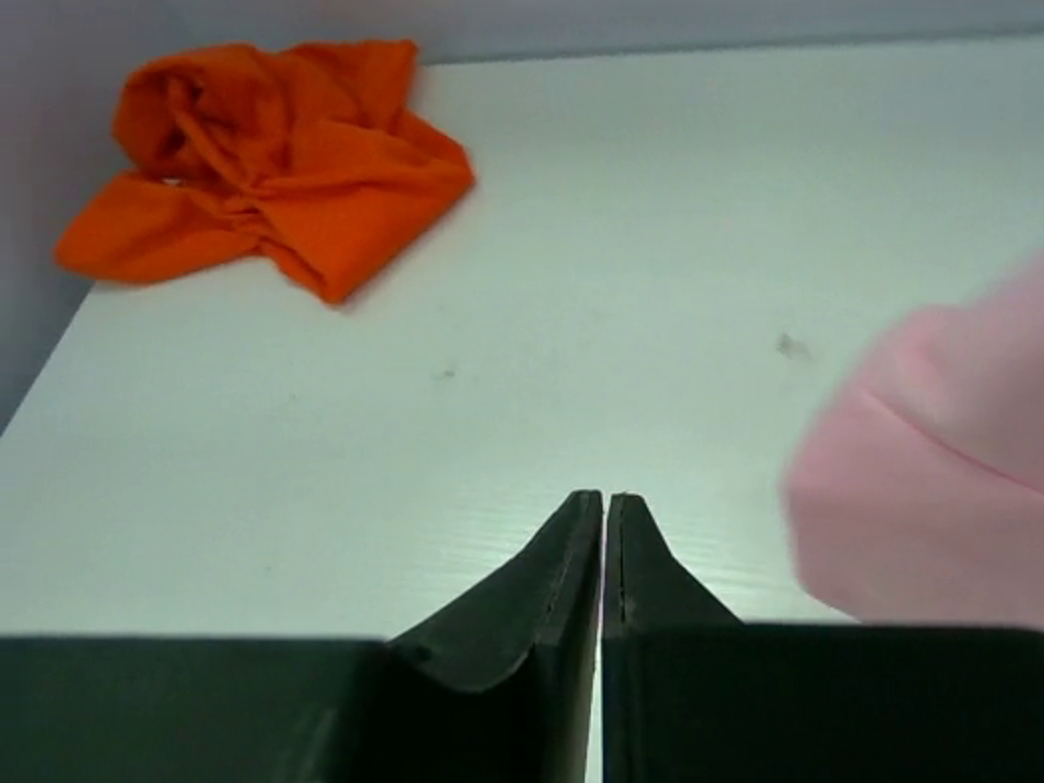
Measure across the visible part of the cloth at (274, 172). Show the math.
True span ~ 24.2 cm
Edge pixels: (126, 172), (470, 172)
Apparent span = 470 - 126 = 344 px
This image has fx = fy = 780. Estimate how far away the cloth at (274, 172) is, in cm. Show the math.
Distance from the camera = focal length * true span / apparent span = 780 * 24.2 / 344 = 54.9 cm
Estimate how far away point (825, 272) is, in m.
0.44
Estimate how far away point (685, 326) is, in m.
0.44
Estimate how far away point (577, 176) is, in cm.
51.5
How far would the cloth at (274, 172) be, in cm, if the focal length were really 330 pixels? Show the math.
Distance from the camera = focal length * true span / apparent span = 330 * 24.2 / 344 = 23.2 cm
